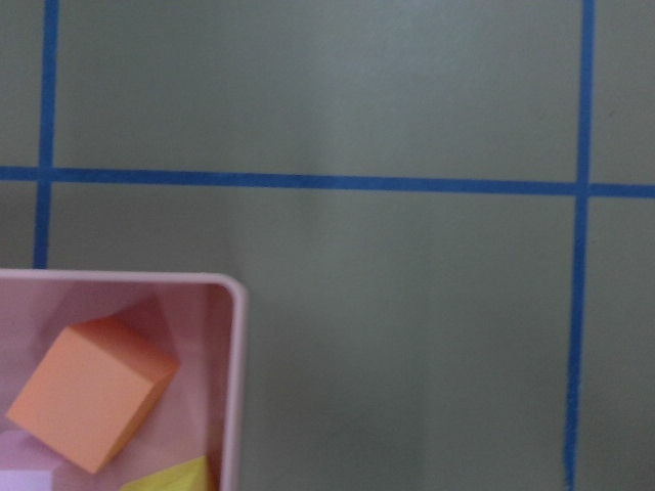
### Let me know the depth of point (566, 162).
35.8 cm

### Point (642, 320) is how far from the camera?
35.9 cm

### Given 90 cm, is point (441, 301) nearer the camera than that?
yes

### What's the depth to point (516, 302)?
35.5 cm

### At what distance from the camera does point (537, 463) appear?
35.4 cm

